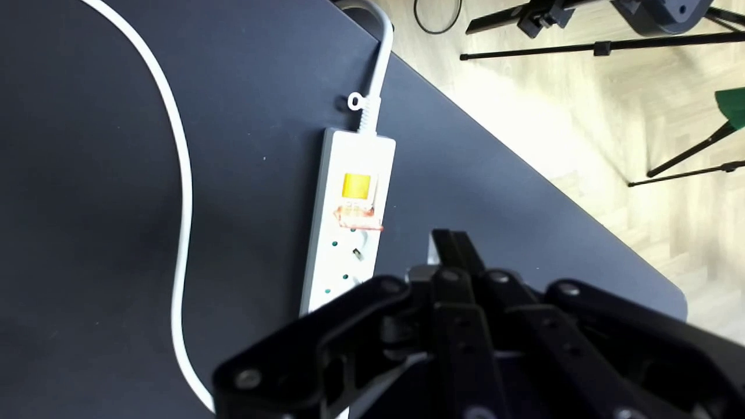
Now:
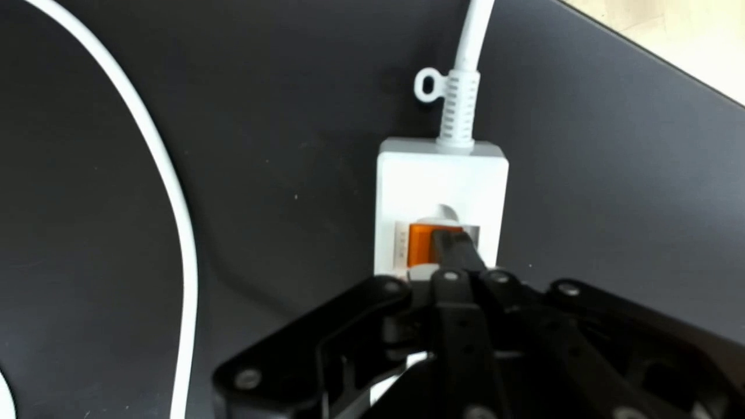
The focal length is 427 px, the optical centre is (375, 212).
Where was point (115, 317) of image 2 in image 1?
[107, 243]
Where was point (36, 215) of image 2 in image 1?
[55, 159]
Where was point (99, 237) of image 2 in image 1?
[109, 179]
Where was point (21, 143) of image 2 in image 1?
[57, 104]
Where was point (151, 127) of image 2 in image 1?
[174, 104]
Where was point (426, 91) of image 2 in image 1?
[354, 104]
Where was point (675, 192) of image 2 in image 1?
[460, 169]
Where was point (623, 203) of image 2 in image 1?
[439, 173]
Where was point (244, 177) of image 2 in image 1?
[232, 143]
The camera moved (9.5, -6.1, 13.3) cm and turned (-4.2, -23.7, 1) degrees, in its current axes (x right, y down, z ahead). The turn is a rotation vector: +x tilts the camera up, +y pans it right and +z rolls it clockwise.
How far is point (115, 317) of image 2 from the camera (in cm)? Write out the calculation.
Same point in image 1: (107, 243)
Lens distortion: small
Without the rotation = (107, 243) rotated by (4.2, 23.7, -1) degrees = (312, 212)
Shift in x = 312 − 115 = 197 px
Pixels from centre = 312 − 375 = -63 px
Depth = (focal length × move right − pixels from centre × move ahead) / shift = (427 × 9.5 − (-63) × 13.3) / 197 = (4056.5 − (-837.9)) / 197 = 4894.4 / 197 = 24.8 cm
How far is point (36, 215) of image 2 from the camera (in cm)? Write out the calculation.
Same point in image 1: (55, 159)
Lens distortion: small
Without the rotation = (55, 159) rotated by (4.2, 23.7, -1) degrees = (273, 142)
Shift in x = 273 − 36 = 237 px
Pixels from centre = 273 − 375 = -102 px
Depth = (focal length × move right − pixels from centre × move ahead) / shift = (427 × 9.5 − (-102) × 13.3) / 237 = (4056.5 − (-1356.6)) / 237 = 5413.1 / 237 = 22.8 cm
